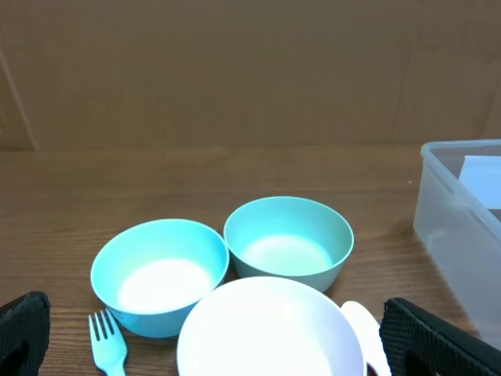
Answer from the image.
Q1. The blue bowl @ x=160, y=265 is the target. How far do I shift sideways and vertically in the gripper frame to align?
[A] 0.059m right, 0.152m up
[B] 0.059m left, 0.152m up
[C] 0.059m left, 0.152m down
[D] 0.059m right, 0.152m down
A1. C

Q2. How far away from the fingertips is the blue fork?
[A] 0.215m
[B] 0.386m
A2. A

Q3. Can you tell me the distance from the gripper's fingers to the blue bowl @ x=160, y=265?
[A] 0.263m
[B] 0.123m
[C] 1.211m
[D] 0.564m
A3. A

